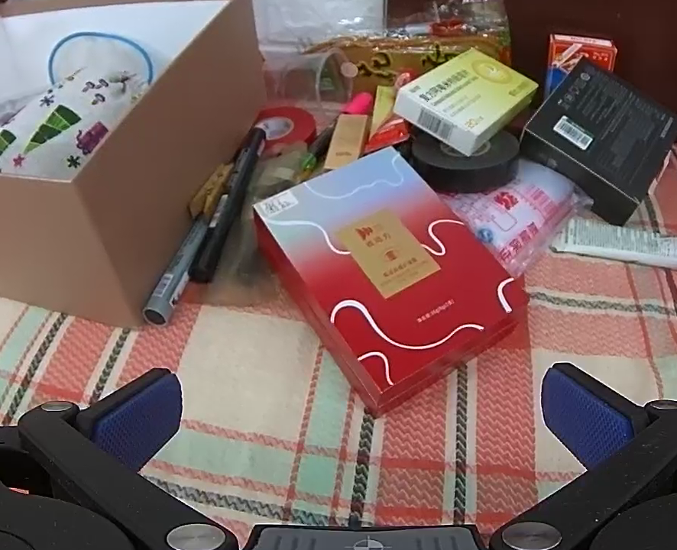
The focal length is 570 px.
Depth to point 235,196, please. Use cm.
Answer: ~39.0 centimeters.
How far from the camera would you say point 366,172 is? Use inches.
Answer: ~13.7 inches.
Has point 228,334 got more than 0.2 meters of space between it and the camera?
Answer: Yes.
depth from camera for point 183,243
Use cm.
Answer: ~37.5 centimeters.
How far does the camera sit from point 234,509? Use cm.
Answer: ~26.2 centimeters.
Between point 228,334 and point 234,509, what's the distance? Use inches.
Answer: ~4.3 inches.
